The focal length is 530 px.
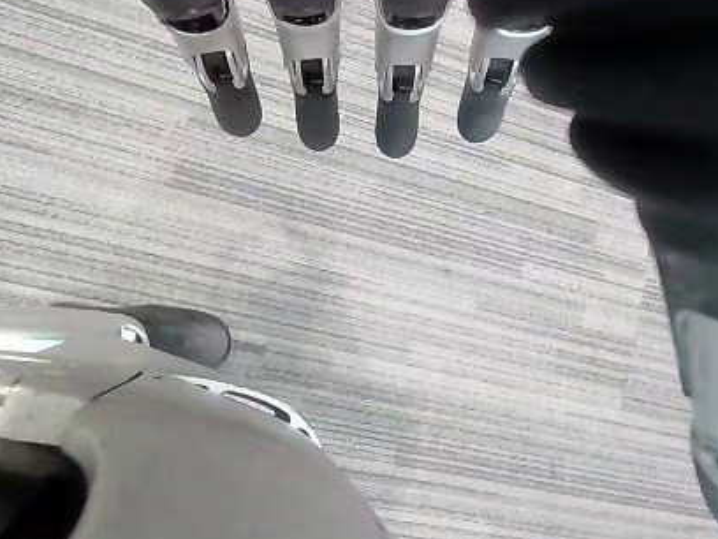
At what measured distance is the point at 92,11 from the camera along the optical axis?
555mm

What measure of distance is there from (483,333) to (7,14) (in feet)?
1.95

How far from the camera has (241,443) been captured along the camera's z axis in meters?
0.13

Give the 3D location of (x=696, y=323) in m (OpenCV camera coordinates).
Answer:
(0.050, 0.008, 0.078)

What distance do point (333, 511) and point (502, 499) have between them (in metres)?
0.57

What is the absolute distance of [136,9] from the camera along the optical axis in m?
0.56

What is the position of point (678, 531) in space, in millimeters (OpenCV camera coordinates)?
(413, 337, 680)

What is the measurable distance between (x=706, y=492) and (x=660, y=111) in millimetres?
76

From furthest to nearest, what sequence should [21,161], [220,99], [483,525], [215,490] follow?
[483,525] → [21,161] → [220,99] → [215,490]

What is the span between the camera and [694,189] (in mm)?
63

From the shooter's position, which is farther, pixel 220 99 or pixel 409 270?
pixel 409 270

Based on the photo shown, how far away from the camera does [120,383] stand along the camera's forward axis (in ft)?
0.57

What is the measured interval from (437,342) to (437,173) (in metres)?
0.20

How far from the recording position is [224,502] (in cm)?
10.9

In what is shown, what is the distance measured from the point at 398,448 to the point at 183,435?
0.50 metres

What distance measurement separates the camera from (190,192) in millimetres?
571

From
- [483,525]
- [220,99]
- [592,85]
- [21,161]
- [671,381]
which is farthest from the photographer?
[671,381]

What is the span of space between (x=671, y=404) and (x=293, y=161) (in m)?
0.57

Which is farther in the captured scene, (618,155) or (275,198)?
(275,198)

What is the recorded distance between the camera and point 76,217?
549 mm

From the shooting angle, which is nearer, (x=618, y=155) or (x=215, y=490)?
(x=618, y=155)

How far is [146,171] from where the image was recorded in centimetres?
56.3

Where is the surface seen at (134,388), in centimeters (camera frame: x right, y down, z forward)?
(-6.8, 3.6, 16.7)
